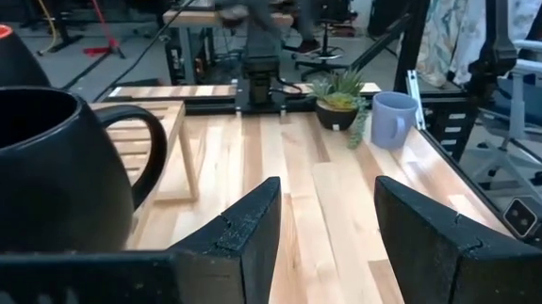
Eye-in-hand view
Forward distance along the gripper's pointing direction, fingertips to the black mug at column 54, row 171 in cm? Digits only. 2.7
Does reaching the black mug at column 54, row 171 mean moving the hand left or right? left
